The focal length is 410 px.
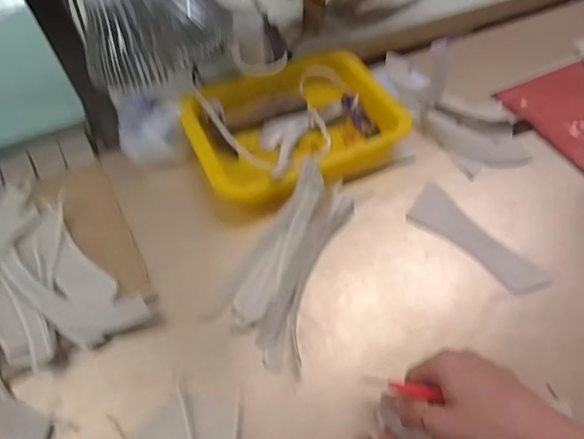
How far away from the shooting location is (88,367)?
1.252 feet

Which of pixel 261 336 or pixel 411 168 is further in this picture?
pixel 411 168

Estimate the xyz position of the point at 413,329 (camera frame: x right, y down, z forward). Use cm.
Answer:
(11.7, 10.5, 38.5)

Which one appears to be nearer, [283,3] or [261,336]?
[261,336]

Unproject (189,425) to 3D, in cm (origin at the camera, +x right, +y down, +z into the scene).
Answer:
(-8.6, 17.3, 34.5)

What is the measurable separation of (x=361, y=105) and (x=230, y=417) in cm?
40.7

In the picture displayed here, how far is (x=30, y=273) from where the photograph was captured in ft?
1.38

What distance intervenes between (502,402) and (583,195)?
32.1 centimetres

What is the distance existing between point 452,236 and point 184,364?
0.30m

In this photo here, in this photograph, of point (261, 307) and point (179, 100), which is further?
point (179, 100)

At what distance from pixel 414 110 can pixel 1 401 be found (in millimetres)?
541

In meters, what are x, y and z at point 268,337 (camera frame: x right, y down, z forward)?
(-0.022, 0.112, 0.386)

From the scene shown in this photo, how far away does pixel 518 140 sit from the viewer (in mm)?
518

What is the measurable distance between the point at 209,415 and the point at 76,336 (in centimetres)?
14.4

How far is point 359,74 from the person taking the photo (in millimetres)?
545

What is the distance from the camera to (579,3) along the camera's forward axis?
75.3 cm

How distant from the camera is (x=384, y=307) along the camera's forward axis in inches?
15.78

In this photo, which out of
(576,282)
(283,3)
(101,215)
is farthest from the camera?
(283,3)

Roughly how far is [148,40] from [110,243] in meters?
0.26

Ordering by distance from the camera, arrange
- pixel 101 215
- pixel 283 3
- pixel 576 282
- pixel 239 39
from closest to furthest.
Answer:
1. pixel 576 282
2. pixel 101 215
3. pixel 239 39
4. pixel 283 3

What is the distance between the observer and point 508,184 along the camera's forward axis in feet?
1.57

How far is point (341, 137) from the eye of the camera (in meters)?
0.54

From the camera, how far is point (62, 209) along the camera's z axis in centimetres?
47.0
